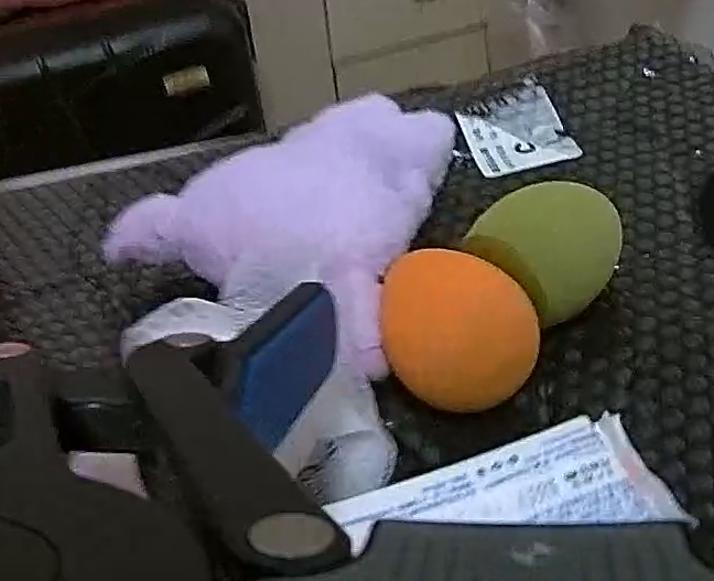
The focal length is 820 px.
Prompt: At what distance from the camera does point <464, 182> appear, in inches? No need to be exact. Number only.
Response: 12

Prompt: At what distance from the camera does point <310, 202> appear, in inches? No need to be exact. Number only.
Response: 10

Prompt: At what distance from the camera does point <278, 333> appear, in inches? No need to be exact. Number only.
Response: 5

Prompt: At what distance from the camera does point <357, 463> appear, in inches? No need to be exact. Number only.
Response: 8

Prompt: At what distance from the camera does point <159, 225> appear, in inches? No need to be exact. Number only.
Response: 10

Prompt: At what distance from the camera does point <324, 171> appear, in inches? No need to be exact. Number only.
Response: 10

